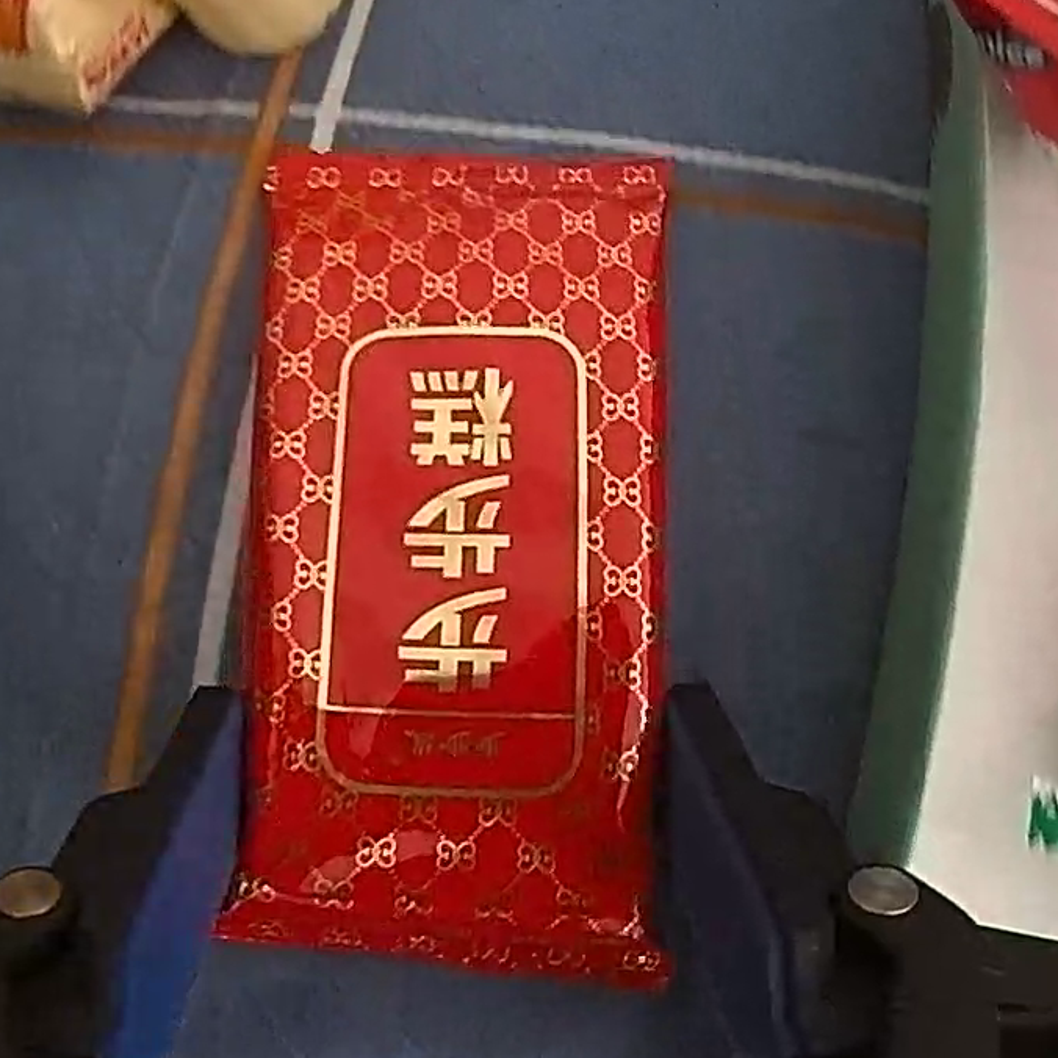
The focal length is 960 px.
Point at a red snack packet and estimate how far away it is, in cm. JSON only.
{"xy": [454, 500], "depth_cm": 12.0}
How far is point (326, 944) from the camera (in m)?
0.11
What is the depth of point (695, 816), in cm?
9.5
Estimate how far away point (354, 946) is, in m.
0.11
